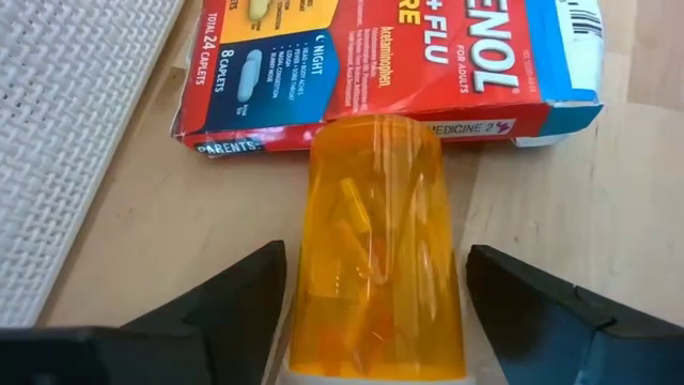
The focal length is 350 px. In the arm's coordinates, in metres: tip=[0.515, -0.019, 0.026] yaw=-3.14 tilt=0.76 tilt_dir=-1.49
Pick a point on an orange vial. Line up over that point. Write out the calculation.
Orange vial: at (376, 231)
Where the gripper would land: (376, 256)
Offset right in the image ≈ 0.000 m
Offset up in the image ≈ -0.001 m
Image right, in the arm's axes = (cos(yaw), sin(yaw)) = (cos(-3.14), sin(-3.14)) = (-1.000, -0.002)
Image up, in the arm's axes = (-sin(yaw), cos(yaw)) = (0.002, -1.000)
Move = offset right * image right + offset up * image up = 0.000 * (-1.000, -0.002) + (-0.001) * (0.002, -1.000) = (0.000, 0.001) m
Target = tip + move = (0.515, -0.019) + (0.000, 0.001) = (0.515, -0.018) m
Length of the move = sqrt(0.000^2 + 0.001^2) = 0.001 m
Lined up to begin with (within 0.02 m)? 0.001 < 0.02, so yes
